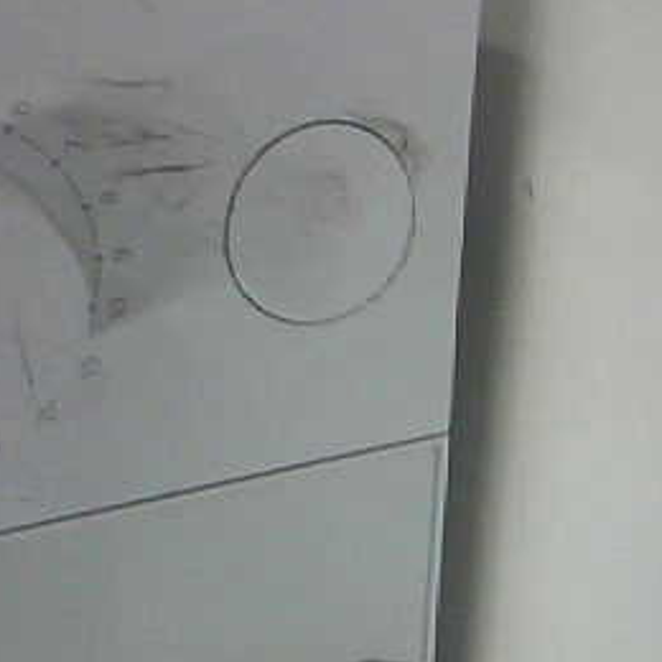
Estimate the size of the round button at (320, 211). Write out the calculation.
True span ≈ 3.4 cm
Edges: (320, 123), (320, 322)
Span in the image = 322 - 123 = 199 px
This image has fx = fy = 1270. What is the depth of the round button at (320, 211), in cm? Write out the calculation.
Distance from the camera = focal length · true span / span in the image = 1270 · 3.4 / 199 = 21.7 cm
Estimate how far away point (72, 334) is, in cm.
18.4
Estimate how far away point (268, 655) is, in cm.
25.1
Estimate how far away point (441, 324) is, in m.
0.23
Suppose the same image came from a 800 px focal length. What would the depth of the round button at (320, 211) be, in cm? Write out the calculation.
Distance from the camera = focal length · true span / span in the image = 800 · 3.4 / 199 = 13.7 cm
